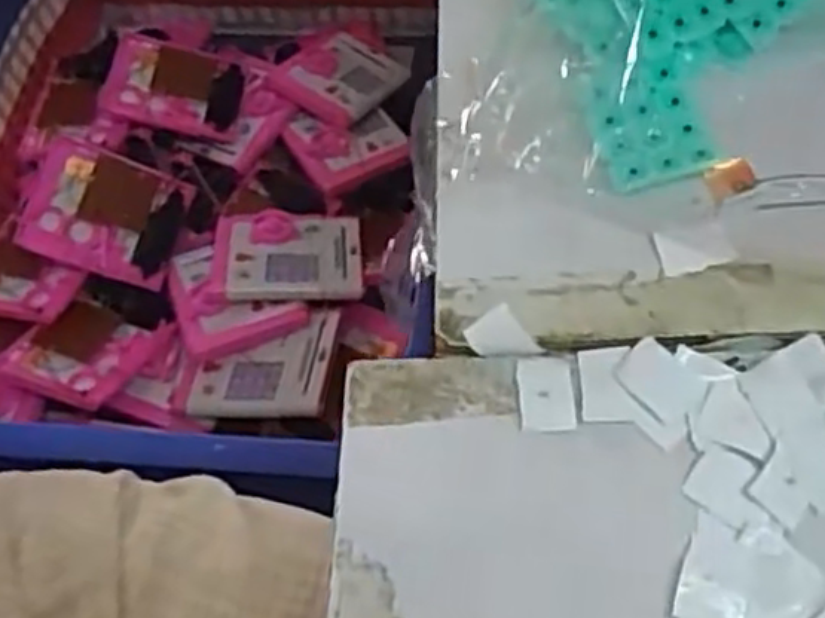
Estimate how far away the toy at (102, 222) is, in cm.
107.8
